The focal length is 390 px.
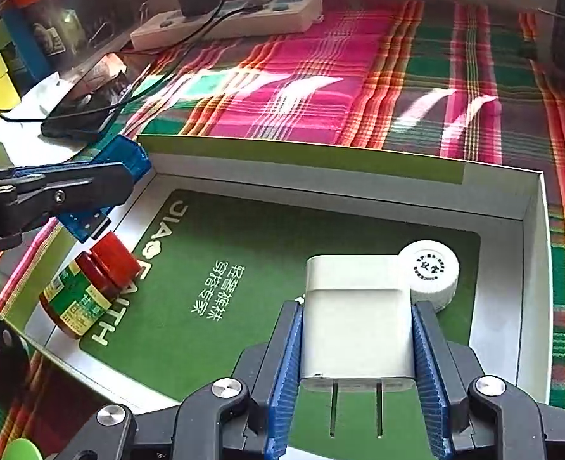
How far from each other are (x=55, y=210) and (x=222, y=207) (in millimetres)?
111

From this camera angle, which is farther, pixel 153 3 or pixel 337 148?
pixel 153 3

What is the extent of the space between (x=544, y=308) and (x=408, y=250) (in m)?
0.062

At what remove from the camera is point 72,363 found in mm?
182

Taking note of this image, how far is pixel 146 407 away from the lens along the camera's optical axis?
0.526 feet

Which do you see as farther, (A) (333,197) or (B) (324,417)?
(A) (333,197)

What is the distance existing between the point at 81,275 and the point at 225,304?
76mm

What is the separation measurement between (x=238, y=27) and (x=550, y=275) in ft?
1.330

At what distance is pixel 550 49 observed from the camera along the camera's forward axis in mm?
227

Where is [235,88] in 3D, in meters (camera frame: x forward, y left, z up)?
(0.317, 0.043, 0.119)

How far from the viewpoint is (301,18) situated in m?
0.370

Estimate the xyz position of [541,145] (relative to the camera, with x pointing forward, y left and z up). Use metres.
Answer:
(0.207, -0.166, 0.055)

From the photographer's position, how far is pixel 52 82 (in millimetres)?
354

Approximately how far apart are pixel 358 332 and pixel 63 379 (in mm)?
172

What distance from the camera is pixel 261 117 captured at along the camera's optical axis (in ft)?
0.934

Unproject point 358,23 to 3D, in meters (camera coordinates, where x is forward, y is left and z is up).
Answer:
(0.375, -0.076, 0.224)

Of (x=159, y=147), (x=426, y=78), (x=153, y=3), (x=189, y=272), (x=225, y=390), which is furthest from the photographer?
(x=153, y=3)

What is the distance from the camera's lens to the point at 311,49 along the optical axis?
1.136ft

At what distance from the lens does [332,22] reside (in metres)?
0.386

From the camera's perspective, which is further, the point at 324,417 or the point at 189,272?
the point at 189,272

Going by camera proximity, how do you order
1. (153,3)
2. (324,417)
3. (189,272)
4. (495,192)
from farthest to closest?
(153,3)
(189,272)
(495,192)
(324,417)

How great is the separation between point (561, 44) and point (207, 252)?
293mm

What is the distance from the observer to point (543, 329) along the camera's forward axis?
0.113 metres
